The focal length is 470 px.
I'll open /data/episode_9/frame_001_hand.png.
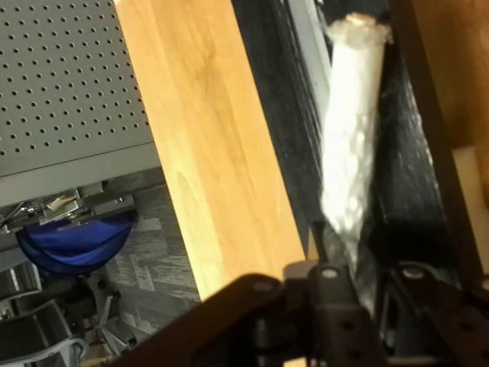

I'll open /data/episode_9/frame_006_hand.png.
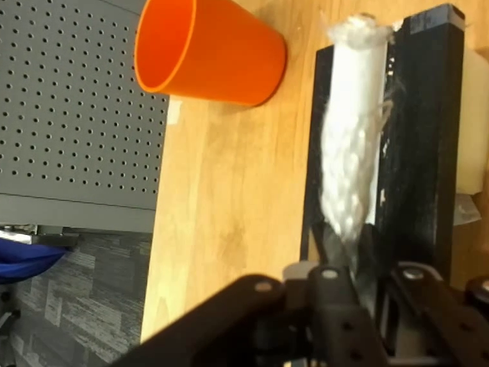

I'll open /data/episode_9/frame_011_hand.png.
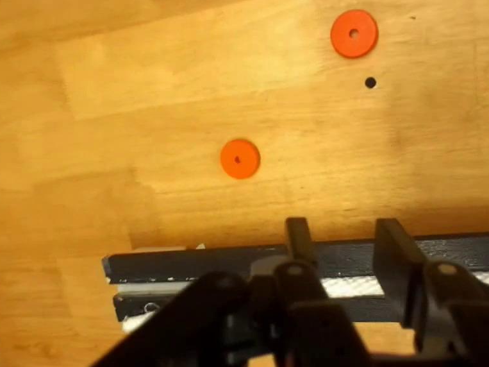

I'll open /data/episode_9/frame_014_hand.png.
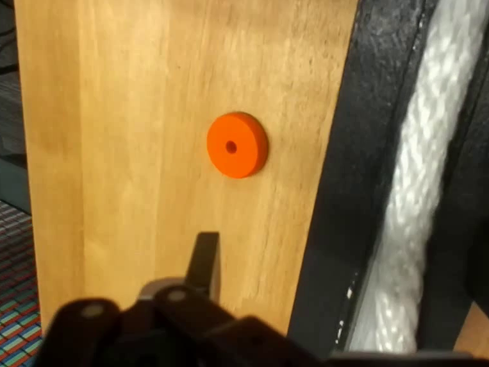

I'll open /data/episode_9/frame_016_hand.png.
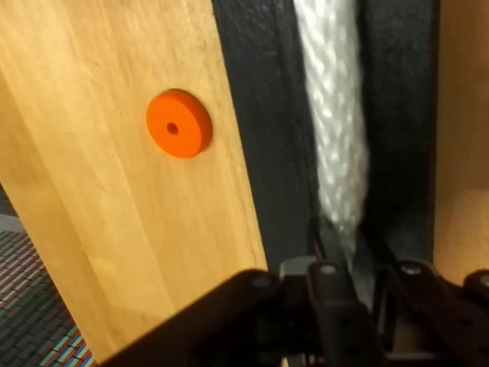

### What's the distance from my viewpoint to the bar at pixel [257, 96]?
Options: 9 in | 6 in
6 in

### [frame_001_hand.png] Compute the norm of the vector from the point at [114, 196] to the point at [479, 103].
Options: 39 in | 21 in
39 in

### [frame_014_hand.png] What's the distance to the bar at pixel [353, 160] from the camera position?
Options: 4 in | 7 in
7 in

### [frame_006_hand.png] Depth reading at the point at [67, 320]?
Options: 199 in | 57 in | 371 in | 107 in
107 in

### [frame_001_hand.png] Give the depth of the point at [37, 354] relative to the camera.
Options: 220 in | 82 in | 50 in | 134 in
134 in

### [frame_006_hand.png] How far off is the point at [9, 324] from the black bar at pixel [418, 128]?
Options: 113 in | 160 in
160 in

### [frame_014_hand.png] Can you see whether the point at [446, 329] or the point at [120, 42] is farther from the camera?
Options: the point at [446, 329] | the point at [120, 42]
the point at [120, 42]

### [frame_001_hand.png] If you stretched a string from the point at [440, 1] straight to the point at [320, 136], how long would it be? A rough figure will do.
3 in

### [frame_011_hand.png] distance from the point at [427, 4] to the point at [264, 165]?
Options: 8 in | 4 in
8 in

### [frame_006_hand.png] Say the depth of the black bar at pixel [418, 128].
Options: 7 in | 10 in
7 in

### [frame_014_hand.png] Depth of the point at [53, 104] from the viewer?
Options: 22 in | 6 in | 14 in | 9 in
14 in

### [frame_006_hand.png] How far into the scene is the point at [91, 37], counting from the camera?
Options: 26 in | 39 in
39 in

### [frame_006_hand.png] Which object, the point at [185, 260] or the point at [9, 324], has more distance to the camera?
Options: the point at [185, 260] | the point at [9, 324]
the point at [9, 324]

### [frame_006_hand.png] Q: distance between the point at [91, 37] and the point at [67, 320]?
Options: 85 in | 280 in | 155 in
85 in

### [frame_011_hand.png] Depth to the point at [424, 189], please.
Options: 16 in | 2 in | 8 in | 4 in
16 in

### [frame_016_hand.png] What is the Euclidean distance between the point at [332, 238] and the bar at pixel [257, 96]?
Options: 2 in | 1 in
2 in

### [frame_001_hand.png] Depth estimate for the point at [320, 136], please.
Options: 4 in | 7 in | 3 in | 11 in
7 in

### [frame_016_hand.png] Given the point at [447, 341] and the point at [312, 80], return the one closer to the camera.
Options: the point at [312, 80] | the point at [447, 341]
the point at [447, 341]

